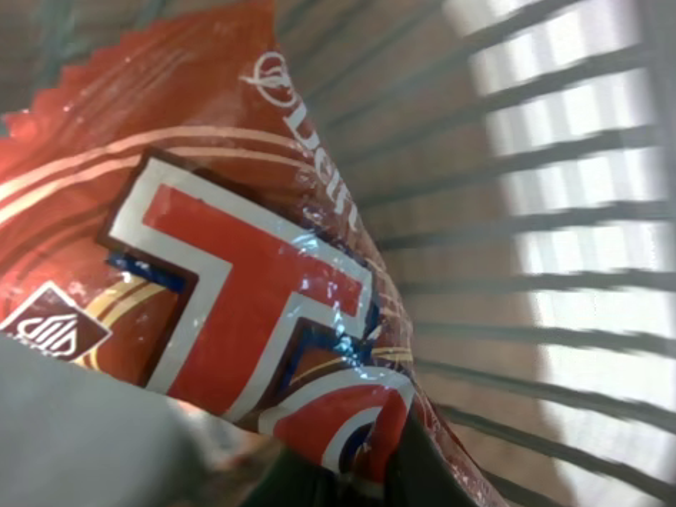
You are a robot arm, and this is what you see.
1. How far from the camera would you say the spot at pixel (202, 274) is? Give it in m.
Depth: 0.066 meters.
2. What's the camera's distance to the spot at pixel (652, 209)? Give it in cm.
It's roughly 21.2 centimeters from the lens.
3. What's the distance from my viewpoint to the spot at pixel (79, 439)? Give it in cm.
26.9 centimeters.
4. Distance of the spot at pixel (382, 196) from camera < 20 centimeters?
Nope
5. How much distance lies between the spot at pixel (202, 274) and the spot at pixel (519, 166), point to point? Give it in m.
About 0.227 meters.
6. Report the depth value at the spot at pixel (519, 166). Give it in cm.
Around 25.2 centimeters.
